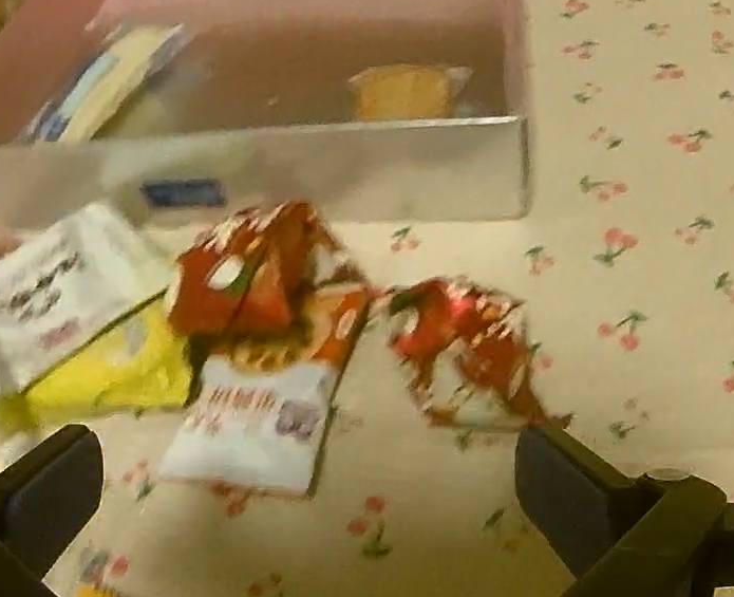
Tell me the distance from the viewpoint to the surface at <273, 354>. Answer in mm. 241mm
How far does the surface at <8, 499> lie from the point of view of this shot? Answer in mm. 95mm
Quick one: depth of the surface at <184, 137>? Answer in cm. 26.4cm
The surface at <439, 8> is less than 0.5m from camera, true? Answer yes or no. yes
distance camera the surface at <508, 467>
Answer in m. 0.219m
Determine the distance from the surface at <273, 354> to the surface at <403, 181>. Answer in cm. 7.6cm
